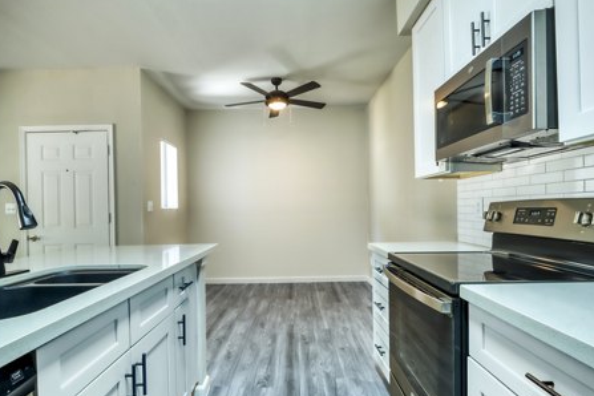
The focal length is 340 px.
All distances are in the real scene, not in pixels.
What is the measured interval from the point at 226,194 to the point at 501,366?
187 inches

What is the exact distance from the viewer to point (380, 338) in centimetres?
217

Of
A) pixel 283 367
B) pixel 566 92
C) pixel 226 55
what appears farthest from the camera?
pixel 226 55

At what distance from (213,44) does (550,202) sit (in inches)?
117

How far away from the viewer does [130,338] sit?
1187 millimetres

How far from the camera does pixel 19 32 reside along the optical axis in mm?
2973

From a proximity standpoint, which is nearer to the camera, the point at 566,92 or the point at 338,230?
the point at 566,92

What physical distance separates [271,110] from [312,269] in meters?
2.49

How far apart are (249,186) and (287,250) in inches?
45.3

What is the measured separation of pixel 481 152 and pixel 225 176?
423 centimetres

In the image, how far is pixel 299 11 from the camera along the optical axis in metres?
2.75

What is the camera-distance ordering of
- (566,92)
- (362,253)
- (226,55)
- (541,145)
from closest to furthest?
(566,92) → (541,145) → (226,55) → (362,253)

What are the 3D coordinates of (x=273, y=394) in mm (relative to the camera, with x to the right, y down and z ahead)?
(-152, 1236, 2103)

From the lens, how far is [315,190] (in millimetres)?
5308

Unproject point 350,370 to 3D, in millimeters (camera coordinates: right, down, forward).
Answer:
(378, 1235, 2404)

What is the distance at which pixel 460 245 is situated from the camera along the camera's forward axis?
7.06 ft

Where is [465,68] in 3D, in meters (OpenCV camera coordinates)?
(0.72, -0.55, 1.49)

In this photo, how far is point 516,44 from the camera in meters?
1.18

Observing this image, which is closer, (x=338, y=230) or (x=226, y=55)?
(x=226, y=55)

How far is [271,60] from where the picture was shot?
11.9ft

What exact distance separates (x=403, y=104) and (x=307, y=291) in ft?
8.83

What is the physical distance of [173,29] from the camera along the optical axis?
2989 mm

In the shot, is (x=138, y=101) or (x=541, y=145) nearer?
(x=541, y=145)
